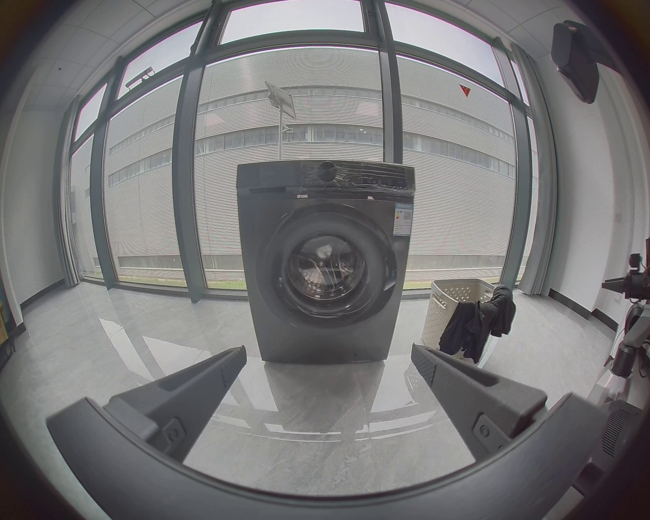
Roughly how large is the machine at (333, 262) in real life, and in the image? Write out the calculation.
Actual size ≈ 57.7 cm
Endpoints: (243, 262), (406, 262)
Apparent size = 406 − 243 = 163 px
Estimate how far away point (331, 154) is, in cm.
106.8
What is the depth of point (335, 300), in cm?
66.1
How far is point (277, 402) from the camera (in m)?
0.551
